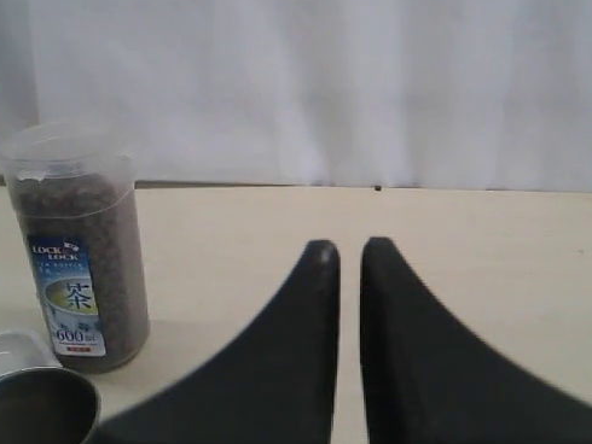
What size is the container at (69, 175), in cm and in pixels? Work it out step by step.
Real size ~ 18.0 cm
Edge pixels: (53, 123), (124, 363)
Apparent size = sqrt((124 - 53)**2 + (363 - 123)**2) = 250 px
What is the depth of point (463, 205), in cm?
67.7
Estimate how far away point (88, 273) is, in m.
0.398
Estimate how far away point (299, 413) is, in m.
0.057
